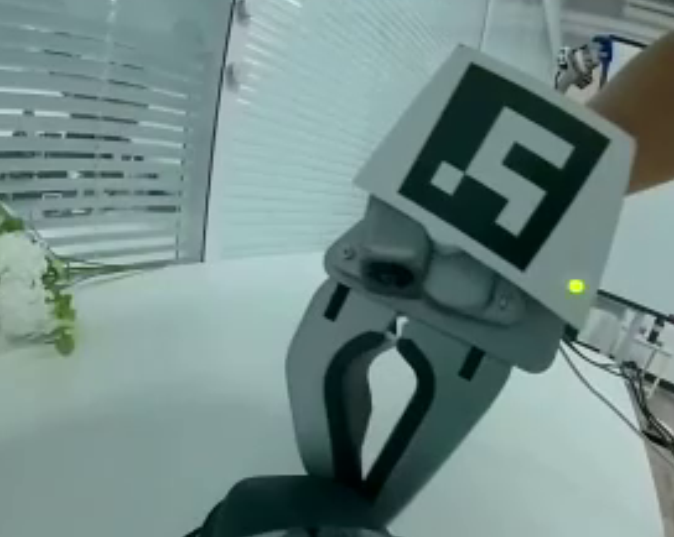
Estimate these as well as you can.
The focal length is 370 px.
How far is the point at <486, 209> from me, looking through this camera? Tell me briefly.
It's roughly 12.7 cm from the lens.

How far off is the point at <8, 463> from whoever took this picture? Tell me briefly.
Depth: 13.2 cm.

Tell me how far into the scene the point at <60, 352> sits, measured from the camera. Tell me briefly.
About 23.4 cm.

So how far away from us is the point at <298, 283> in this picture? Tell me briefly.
52.3 cm from the camera.

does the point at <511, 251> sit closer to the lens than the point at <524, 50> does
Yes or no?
yes

